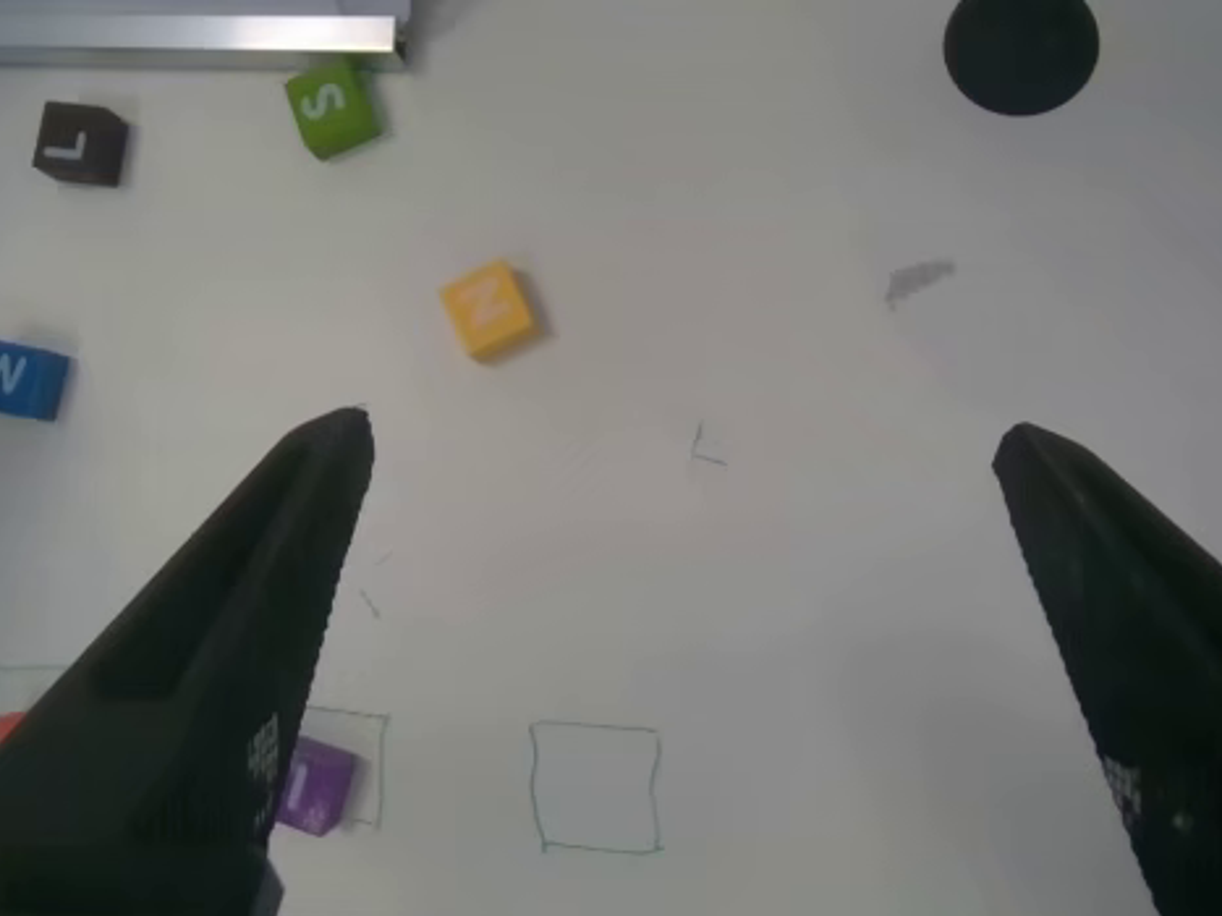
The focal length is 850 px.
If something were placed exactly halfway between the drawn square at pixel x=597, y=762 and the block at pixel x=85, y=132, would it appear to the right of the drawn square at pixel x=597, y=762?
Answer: no
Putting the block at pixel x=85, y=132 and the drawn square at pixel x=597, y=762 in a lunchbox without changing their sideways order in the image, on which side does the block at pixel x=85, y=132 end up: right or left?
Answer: left
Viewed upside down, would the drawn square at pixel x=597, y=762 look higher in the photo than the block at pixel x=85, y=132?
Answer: yes
